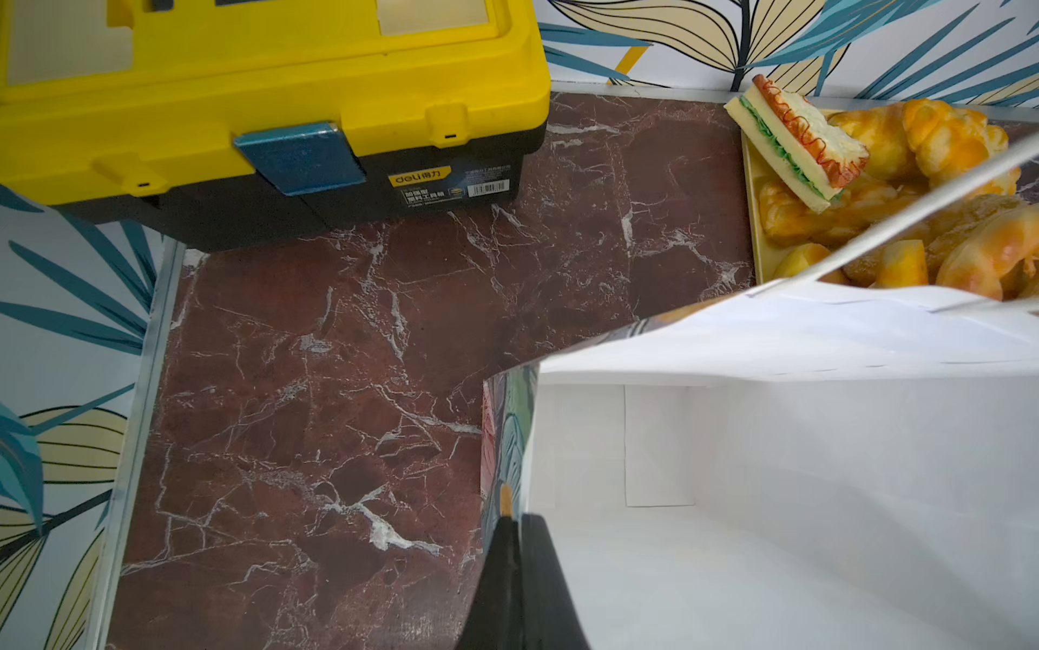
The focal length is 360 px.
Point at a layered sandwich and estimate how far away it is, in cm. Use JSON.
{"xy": [813, 154], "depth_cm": 35.9}
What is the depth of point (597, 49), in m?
0.418
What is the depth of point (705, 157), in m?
0.430
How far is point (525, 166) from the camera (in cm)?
41.4
